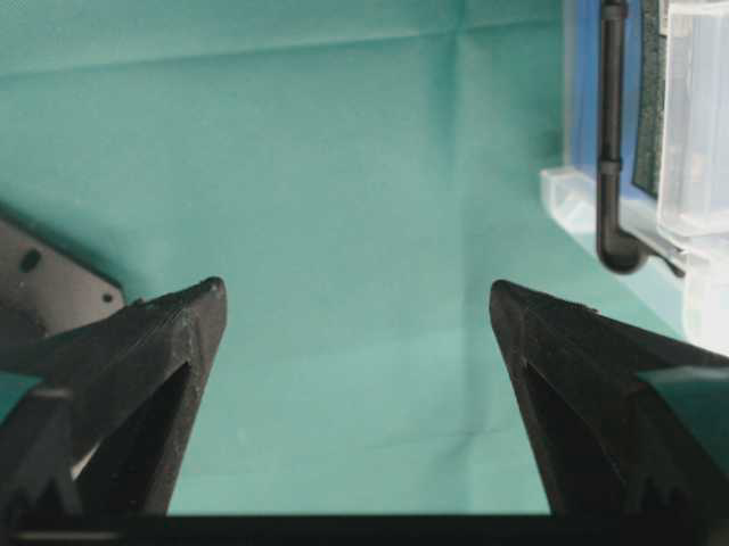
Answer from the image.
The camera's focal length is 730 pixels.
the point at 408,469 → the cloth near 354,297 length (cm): 13.0
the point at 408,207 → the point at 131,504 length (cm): 29.0
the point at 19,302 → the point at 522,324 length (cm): 30.3
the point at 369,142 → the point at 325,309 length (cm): 9.9
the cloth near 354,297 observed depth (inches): 16.2
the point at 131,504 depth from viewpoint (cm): 12.3
